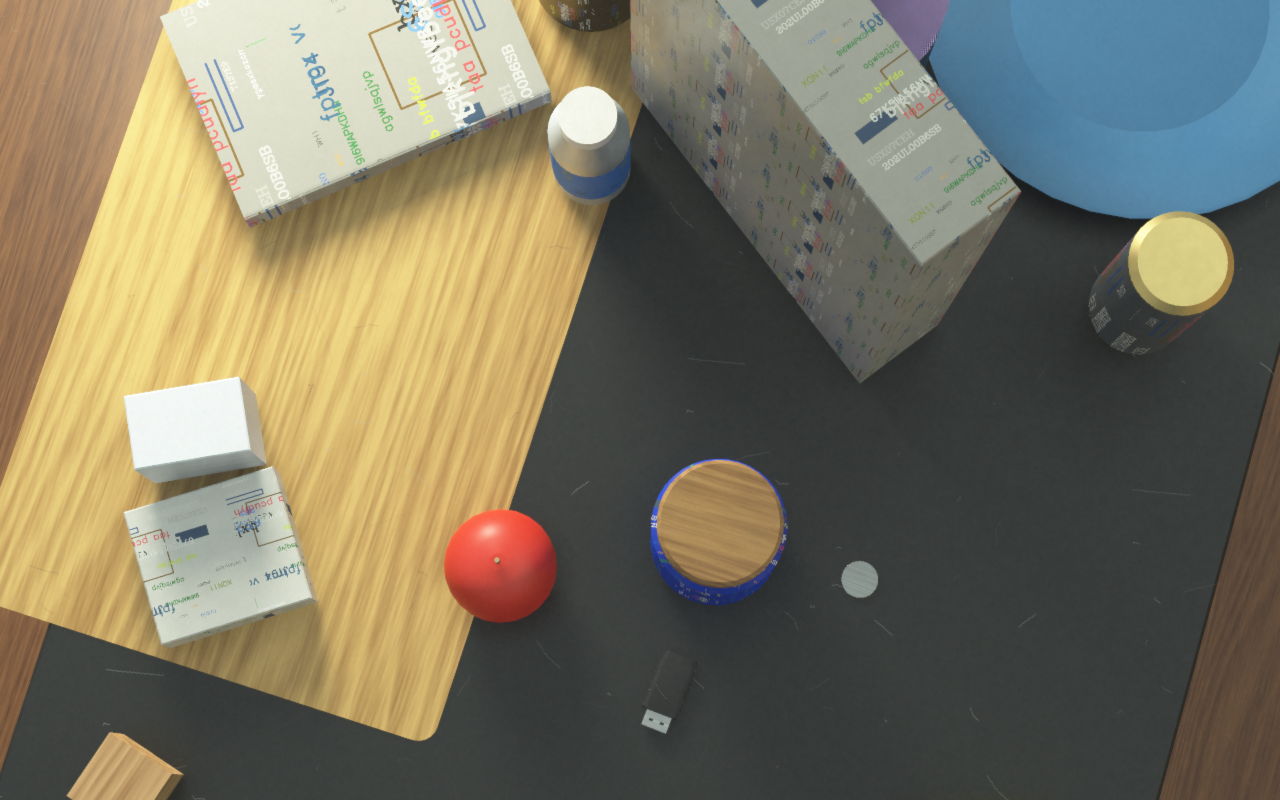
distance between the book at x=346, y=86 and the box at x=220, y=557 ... 0.27 m.
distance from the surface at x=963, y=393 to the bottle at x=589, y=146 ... 0.26 m.
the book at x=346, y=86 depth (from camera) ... 1.53 m.
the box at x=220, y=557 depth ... 1.49 m.
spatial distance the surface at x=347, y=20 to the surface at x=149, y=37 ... 0.76 m.
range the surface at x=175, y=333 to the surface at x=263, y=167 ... 0.10 m.
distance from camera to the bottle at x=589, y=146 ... 1.43 m.
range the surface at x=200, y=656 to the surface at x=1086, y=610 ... 0.48 m.
